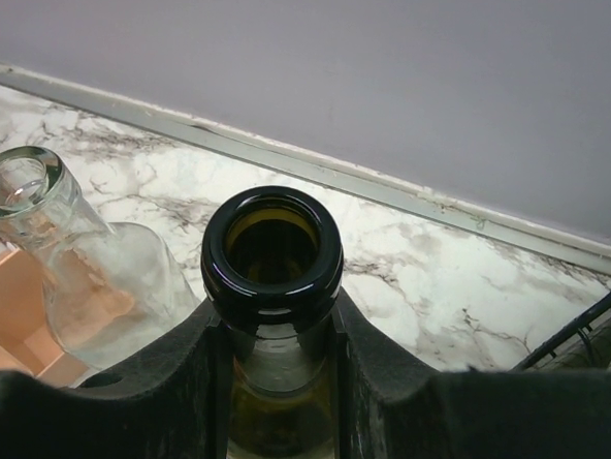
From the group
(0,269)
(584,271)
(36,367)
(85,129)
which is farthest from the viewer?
(85,129)

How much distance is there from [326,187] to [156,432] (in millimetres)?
398

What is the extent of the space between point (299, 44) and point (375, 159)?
5.44 inches

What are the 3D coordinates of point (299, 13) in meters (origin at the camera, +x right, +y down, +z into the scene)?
(-0.005, -0.168, 0.351)

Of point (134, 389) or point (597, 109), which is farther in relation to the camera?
point (597, 109)

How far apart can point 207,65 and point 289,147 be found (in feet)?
0.381

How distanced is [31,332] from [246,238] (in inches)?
14.22

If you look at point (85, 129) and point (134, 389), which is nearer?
point (134, 389)

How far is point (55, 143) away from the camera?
0.493m

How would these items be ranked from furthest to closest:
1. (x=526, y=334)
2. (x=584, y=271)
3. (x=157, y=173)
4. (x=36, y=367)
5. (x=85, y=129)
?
(x=85, y=129)
(x=157, y=173)
(x=584, y=271)
(x=526, y=334)
(x=36, y=367)

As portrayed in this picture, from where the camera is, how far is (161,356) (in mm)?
86

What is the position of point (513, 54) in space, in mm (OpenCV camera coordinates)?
(143, -121, 310)

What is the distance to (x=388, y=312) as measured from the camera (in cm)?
38.3

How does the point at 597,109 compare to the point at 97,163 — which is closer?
the point at 597,109

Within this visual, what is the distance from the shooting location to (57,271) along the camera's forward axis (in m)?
0.163

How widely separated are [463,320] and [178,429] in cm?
34.0

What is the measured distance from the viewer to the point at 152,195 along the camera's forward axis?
453 mm

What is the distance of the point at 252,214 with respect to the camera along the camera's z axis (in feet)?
0.298

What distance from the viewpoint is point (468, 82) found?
342 mm

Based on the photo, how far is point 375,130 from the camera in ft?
1.389

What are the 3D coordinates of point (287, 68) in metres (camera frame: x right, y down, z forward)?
(-0.016, -0.144, 0.403)

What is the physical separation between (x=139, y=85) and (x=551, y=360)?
0.485m

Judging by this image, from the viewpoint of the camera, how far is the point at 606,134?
332 millimetres
